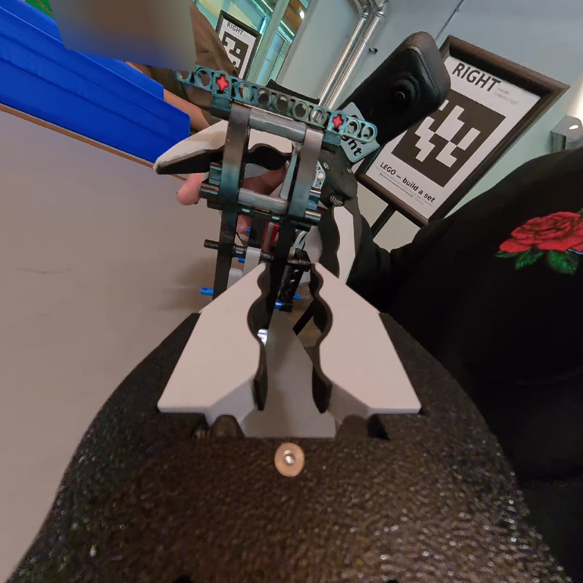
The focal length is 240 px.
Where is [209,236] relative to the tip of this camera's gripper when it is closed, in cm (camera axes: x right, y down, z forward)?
(-11.8, -6.4, 20.0)

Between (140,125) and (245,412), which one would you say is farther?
(140,125)

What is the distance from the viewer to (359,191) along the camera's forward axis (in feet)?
9.23

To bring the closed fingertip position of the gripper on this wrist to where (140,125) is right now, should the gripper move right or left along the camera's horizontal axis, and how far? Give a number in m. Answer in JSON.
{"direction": "left", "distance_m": 0.247}

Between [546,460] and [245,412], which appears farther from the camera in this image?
[546,460]

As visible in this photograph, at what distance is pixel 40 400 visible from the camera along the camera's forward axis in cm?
12.7

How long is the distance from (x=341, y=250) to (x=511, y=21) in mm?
3500

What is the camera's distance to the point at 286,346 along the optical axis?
26.3 centimetres

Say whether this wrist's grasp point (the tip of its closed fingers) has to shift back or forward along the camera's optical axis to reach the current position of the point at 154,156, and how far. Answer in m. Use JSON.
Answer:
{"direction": "forward", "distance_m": 0.291}

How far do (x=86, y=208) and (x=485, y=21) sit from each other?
3.63 meters

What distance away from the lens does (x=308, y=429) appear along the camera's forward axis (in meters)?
0.20

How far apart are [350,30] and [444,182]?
4.12 metres

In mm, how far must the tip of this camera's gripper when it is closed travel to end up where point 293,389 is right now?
126

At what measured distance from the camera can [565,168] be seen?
224 millimetres

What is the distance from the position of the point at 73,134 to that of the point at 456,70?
28.16 inches

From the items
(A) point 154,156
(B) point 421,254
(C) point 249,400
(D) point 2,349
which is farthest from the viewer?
(A) point 154,156

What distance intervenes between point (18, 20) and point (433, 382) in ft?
1.73

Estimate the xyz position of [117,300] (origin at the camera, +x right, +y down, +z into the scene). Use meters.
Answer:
(-0.139, 0.007, 0.195)

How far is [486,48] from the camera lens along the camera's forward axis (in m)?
2.20

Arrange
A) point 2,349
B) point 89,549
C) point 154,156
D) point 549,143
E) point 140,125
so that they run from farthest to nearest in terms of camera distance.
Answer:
point 549,143, point 154,156, point 140,125, point 2,349, point 89,549

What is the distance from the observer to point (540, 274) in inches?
7.45

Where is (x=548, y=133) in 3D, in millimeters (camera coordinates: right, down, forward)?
(2287, -1406, 2177)

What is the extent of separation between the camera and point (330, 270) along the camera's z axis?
16.4 cm

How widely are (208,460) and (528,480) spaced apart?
19.5 centimetres

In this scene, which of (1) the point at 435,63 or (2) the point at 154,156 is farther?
(2) the point at 154,156

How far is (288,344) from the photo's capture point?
0.873 feet

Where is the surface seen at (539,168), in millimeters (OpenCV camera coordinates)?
(250, -124, 246)
